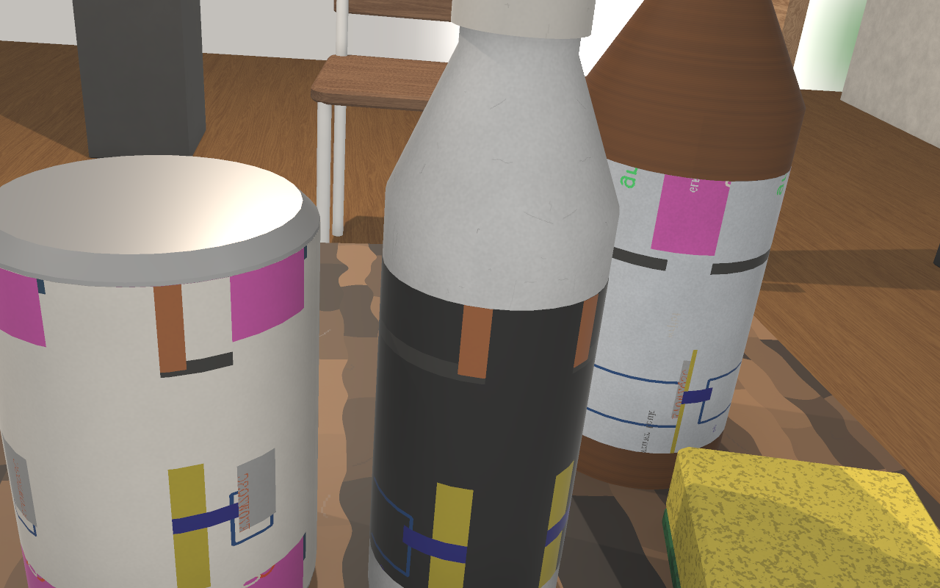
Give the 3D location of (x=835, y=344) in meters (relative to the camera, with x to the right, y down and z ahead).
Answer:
(0.813, 0.112, 1.874)

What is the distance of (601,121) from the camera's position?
252 mm

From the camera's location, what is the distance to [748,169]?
0.242 meters

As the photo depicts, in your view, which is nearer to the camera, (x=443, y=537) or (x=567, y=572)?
(x=443, y=537)

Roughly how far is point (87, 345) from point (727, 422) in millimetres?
246

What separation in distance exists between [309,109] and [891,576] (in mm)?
3396

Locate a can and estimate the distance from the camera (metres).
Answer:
(161, 373), 0.168 metres

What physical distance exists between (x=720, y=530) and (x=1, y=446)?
22.9 cm

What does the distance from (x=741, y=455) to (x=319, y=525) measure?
5.16 inches

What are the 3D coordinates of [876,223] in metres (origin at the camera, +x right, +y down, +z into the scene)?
(1.299, -0.224, 2.692)

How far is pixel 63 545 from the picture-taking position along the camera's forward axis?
7.35 inches

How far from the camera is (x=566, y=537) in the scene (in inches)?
10.31

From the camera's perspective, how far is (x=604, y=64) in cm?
25.6

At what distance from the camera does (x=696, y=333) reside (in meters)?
0.263

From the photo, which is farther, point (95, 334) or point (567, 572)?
point (567, 572)

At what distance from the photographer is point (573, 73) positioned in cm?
17.5

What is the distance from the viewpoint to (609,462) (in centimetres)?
28.6

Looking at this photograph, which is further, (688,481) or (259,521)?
(688,481)
